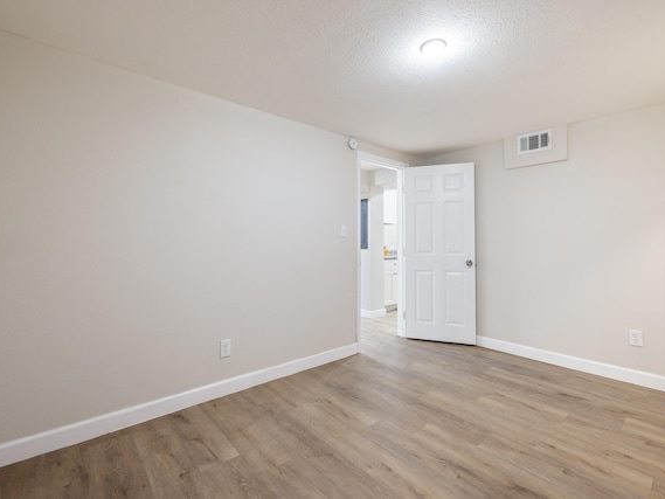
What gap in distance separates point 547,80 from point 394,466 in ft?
8.50

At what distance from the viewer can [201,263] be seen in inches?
94.8

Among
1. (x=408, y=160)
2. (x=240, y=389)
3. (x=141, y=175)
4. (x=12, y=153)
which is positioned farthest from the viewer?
(x=408, y=160)

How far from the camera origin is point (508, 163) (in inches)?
132

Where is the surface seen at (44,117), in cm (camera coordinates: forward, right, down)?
(186, -161, -74)

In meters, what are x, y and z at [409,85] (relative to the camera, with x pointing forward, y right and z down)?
(2.25, 0.55, -1.15)

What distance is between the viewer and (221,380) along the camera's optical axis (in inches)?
98.2

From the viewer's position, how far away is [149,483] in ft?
5.20

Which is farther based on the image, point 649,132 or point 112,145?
point 649,132

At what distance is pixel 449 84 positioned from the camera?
2221 millimetres

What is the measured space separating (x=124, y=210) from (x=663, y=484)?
3.27 m

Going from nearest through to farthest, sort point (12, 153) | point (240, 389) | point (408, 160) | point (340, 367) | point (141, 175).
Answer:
1. point (12, 153)
2. point (141, 175)
3. point (240, 389)
4. point (340, 367)
5. point (408, 160)

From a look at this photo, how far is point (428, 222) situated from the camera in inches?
150

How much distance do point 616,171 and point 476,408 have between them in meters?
2.35

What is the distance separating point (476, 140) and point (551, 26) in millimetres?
1925

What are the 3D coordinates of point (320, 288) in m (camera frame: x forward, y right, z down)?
(3.13, -0.11, 0.38)

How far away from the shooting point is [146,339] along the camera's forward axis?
217 cm

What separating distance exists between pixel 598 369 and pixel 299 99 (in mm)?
3454

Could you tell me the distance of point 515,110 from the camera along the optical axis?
2.64m

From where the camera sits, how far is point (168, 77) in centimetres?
220

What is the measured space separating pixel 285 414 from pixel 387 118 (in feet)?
8.26

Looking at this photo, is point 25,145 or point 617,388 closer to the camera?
point 25,145

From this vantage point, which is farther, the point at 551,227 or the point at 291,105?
the point at 551,227
